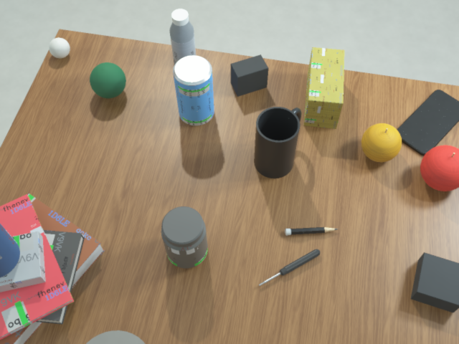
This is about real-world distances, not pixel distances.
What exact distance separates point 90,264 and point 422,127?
0.63 m

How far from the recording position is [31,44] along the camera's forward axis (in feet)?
7.23

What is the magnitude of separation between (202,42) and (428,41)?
91.1 centimetres

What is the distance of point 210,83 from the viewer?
929mm

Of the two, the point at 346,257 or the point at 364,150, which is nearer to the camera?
the point at 346,257

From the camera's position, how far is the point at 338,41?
220.0 cm

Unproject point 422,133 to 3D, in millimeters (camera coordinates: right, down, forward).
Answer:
(347, -69, 983)

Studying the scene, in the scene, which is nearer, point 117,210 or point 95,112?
point 117,210

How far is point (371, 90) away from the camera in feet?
3.43

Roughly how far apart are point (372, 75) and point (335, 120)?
0.16m

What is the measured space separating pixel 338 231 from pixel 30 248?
48.0 cm

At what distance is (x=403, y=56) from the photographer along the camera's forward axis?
2.16m

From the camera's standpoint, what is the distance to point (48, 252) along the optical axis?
817 millimetres

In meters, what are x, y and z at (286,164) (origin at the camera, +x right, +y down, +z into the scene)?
(0.096, -0.013, 0.916)

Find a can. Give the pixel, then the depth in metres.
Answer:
(194,89), 0.914 metres

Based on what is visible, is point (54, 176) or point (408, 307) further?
point (54, 176)

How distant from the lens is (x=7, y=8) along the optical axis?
7.594 ft

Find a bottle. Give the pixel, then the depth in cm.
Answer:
[181,36], 100.3 cm

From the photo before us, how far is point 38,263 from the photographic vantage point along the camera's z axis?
2.569 ft
